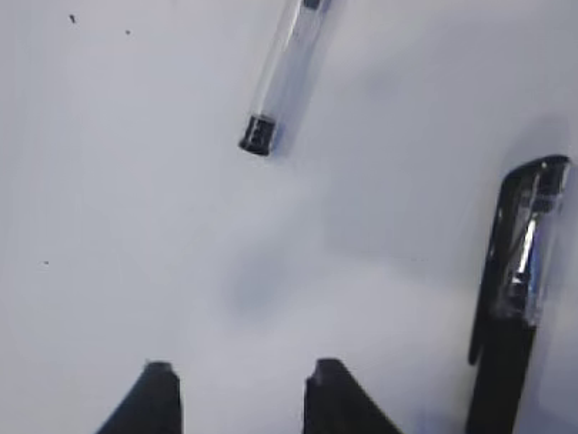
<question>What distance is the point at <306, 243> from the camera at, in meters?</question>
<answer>0.181</answer>
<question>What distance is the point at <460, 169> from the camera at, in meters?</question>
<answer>0.170</answer>
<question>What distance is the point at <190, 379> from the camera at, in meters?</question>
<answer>0.194</answer>
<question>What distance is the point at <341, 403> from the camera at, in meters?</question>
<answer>0.099</answer>
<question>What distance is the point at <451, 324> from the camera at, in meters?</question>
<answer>0.174</answer>
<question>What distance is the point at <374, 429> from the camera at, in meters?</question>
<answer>0.092</answer>
